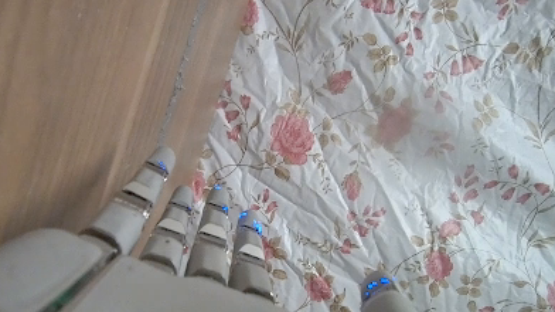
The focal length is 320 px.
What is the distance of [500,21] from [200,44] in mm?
521

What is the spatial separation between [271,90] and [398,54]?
0.215 meters

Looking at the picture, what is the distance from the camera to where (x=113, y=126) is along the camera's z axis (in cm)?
18.3

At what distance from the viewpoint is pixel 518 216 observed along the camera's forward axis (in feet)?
1.961

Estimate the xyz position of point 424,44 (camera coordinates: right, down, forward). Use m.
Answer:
(0.236, -0.163, 0.586)

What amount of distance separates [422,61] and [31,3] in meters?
0.583

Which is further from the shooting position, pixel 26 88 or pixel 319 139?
pixel 319 139

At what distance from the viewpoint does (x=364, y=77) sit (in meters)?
0.578

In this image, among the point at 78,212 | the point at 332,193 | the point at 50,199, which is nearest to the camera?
the point at 50,199

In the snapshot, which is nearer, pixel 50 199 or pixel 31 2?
pixel 31 2

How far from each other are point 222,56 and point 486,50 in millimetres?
439

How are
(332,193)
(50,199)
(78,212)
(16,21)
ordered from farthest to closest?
(332,193)
(78,212)
(50,199)
(16,21)

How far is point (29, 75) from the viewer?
10.7cm

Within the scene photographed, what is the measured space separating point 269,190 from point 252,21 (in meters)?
0.264

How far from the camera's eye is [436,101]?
0.585 meters

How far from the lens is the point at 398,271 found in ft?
1.844

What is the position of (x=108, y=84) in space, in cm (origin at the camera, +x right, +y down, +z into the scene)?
(-9.0, -3.5, 16.5)

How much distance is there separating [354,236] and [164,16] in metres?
0.455

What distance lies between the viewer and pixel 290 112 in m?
0.568

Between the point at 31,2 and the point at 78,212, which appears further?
the point at 78,212

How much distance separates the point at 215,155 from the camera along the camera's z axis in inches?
21.51

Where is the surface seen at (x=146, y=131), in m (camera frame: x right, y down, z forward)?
(-0.102, -0.017, 0.239)

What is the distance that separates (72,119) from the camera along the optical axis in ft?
0.460
